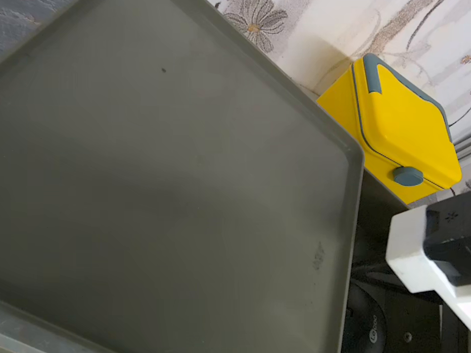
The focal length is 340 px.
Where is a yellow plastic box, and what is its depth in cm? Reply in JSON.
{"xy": [383, 109], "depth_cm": 46.5}
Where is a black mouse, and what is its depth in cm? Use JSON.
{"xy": [363, 337], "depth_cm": 25.5}
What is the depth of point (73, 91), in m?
0.15
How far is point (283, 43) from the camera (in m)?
0.61
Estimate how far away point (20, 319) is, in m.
0.11
